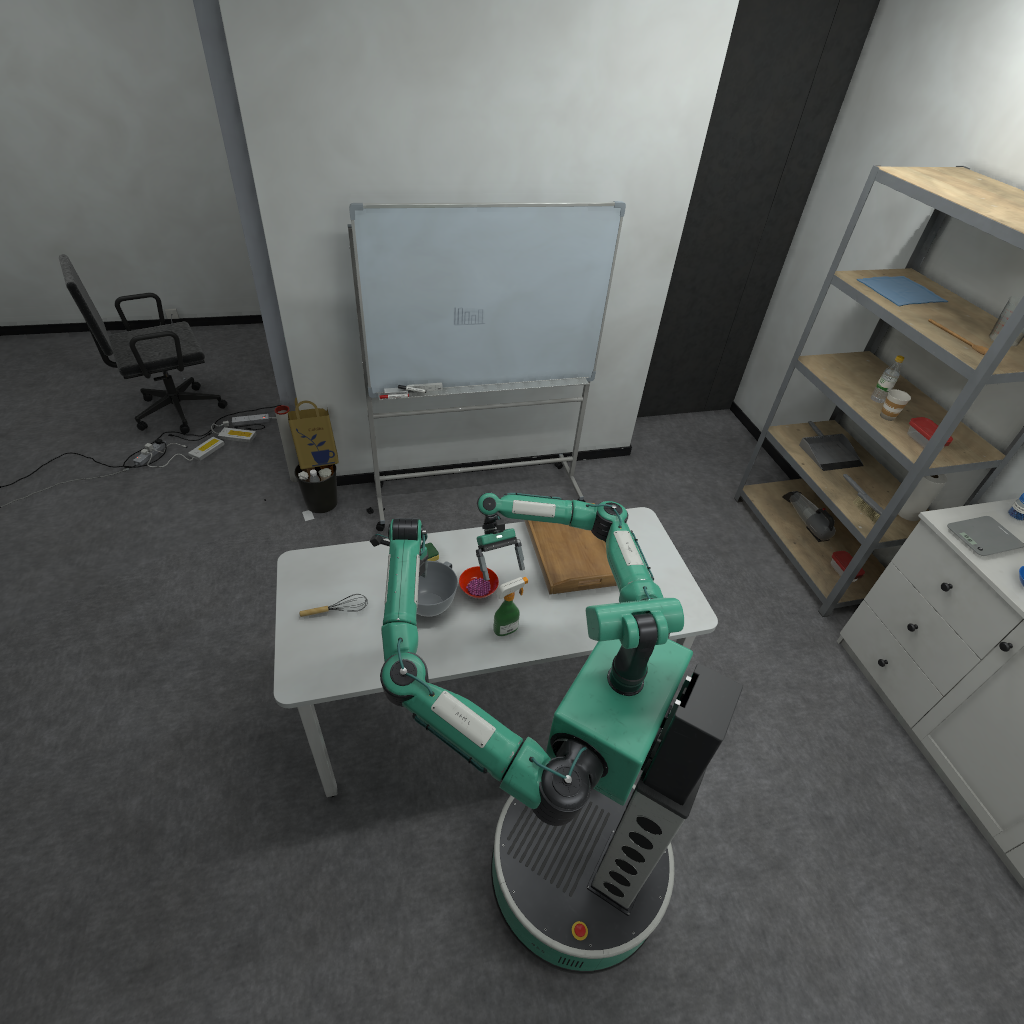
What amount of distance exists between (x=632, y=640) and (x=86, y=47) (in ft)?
15.199

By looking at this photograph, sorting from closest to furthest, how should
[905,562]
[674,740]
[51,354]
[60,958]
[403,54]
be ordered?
[674,740] < [60,958] < [403,54] < [905,562] < [51,354]

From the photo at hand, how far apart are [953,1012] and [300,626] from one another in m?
2.388

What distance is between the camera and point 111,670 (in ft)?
8.606

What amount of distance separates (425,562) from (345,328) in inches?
66.98

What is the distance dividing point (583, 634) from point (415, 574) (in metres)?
0.742

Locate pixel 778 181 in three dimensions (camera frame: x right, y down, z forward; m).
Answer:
(1.447, -1.795, 3.379)

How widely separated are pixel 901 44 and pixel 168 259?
4.527 m

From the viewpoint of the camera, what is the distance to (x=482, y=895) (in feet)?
6.914

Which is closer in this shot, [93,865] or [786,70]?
[93,865]

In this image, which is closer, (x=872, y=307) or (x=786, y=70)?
(x=872, y=307)

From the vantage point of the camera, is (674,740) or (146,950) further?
(146,950)

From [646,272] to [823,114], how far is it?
124.3 cm

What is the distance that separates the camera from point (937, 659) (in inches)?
95.86

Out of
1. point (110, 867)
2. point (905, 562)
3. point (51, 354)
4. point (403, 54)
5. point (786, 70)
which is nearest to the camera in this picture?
point (110, 867)

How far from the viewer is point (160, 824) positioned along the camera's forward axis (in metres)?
2.200

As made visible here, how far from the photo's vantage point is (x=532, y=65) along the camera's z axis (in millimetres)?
2418

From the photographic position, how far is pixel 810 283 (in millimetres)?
3548

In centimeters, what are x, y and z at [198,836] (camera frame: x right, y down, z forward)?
(-109.9, 113.7, 218.0)

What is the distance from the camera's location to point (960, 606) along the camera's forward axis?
7.582 feet

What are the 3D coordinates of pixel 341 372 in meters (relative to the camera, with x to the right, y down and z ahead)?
(-0.850, -0.695, 3.102)

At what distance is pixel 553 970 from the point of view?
1968 mm

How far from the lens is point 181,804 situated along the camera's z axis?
2254 mm
